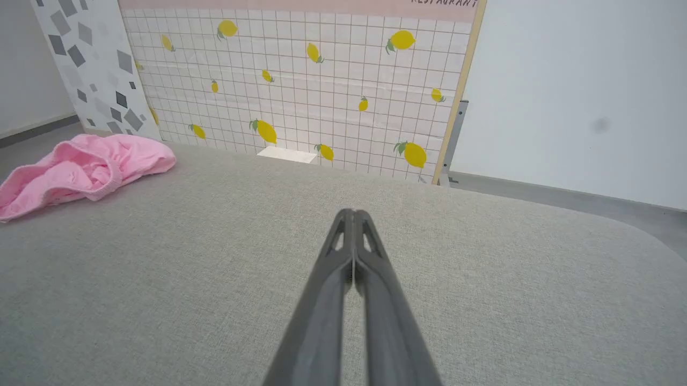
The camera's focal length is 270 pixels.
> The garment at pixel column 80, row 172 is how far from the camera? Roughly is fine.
37 cm
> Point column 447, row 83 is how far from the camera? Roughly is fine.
80 cm
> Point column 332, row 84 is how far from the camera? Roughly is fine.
89 cm
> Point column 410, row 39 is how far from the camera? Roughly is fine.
76 cm
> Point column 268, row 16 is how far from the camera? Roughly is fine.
83 cm
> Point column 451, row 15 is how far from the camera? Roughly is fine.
71 cm
